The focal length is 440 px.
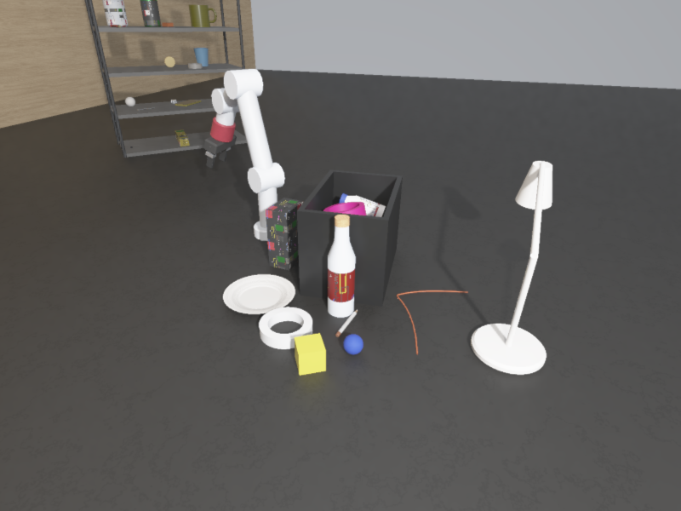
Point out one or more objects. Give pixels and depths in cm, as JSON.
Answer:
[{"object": "plate", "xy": [259, 294], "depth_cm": 105.4}, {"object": "bottle", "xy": [340, 271], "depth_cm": 92.7}]

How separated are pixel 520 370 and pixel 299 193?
1.07 m

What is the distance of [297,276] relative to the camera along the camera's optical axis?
44.74 inches

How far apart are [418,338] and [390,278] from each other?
24.0cm

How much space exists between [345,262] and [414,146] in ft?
5.07

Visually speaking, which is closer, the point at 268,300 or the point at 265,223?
the point at 268,300

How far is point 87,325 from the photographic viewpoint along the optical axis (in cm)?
94.6

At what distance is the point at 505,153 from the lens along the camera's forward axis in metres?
2.19

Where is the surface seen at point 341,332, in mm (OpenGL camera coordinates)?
(3, -164, -931)

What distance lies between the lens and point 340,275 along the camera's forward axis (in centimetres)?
93.2

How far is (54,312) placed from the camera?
0.98 meters

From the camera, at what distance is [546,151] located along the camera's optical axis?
2244 millimetres

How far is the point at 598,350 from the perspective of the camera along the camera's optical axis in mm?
898

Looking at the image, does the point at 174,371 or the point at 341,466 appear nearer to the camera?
the point at 341,466

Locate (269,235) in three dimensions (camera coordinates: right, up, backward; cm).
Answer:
(-18.4, 5.2, -113.5)

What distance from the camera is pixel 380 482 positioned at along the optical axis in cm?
63.7

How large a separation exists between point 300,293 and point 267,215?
0.22m

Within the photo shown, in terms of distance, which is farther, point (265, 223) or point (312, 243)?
point (265, 223)
